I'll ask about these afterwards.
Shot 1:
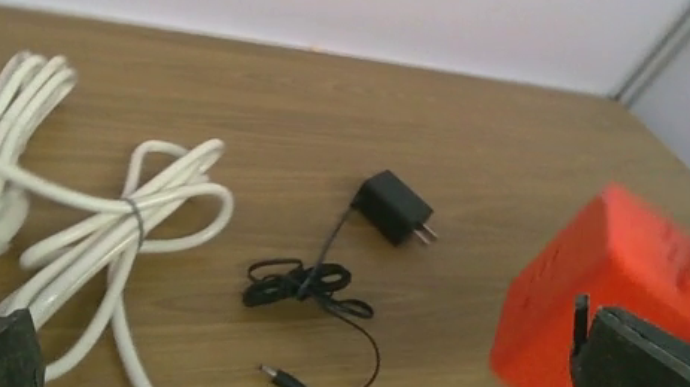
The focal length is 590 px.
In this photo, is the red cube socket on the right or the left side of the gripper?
right
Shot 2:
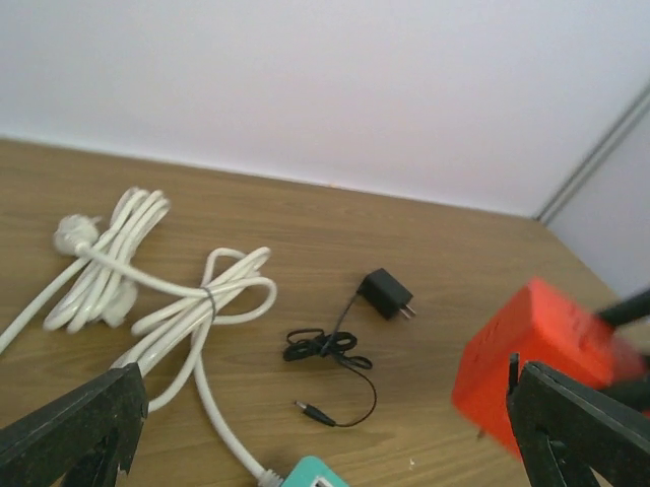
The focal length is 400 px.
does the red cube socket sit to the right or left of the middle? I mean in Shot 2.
right
